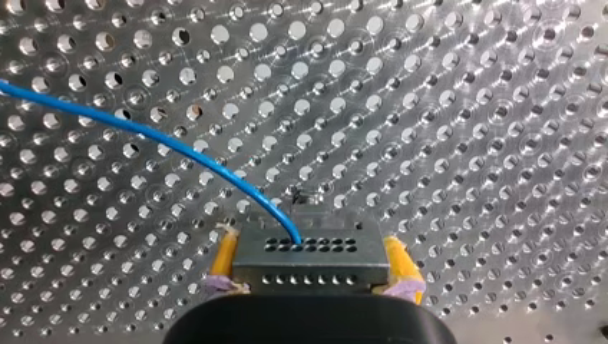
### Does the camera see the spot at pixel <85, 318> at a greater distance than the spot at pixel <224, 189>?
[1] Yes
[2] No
[1] Yes

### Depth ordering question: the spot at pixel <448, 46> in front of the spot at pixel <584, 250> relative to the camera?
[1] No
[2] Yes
[2] Yes

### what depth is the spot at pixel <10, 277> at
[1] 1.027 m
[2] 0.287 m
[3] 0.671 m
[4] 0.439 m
[2] 0.287 m

